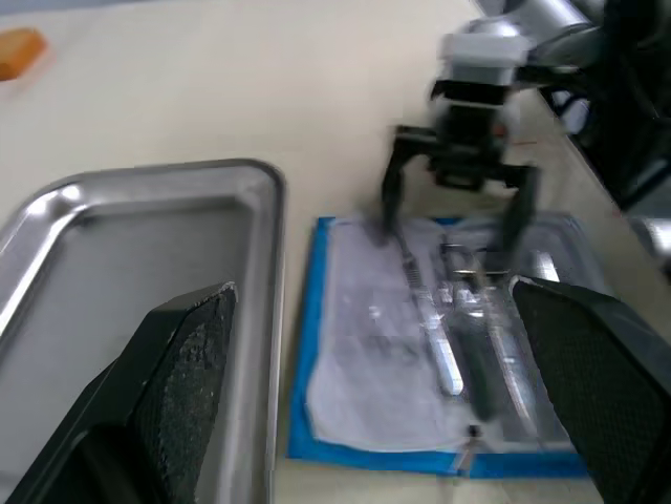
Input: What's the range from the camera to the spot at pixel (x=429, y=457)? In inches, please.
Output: approximately 7.7 in
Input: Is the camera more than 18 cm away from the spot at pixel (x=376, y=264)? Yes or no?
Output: yes
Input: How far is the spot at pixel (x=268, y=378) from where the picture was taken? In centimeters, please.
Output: approximately 23.1 cm
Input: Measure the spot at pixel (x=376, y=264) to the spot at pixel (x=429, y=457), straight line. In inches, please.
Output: approximately 4.8 in
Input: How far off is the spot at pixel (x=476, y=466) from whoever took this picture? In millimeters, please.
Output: approximately 193 mm
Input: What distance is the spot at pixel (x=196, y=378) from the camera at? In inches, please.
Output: approximately 2.9 in
